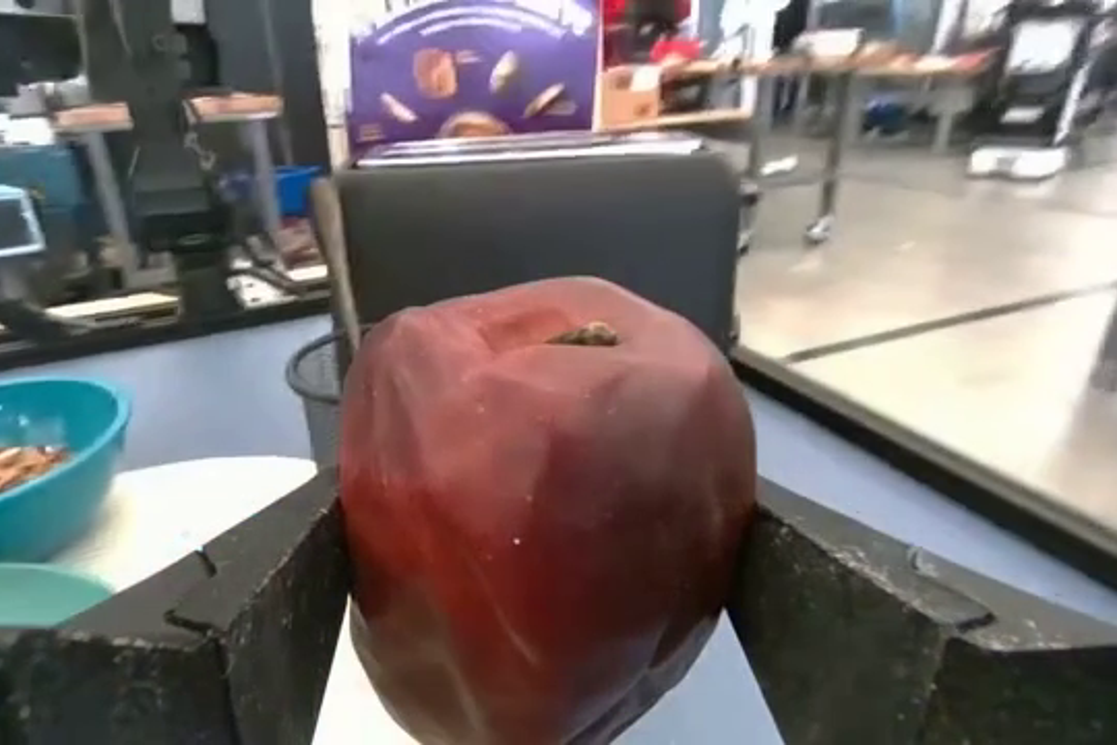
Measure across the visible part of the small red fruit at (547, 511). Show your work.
Physical size ≈ 5.4 cm
Edges: (344, 511), (753, 511)
Size in the image = 753 − 344 = 409 px
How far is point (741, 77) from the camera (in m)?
3.41
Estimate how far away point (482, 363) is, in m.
0.08
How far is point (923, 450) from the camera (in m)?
0.38
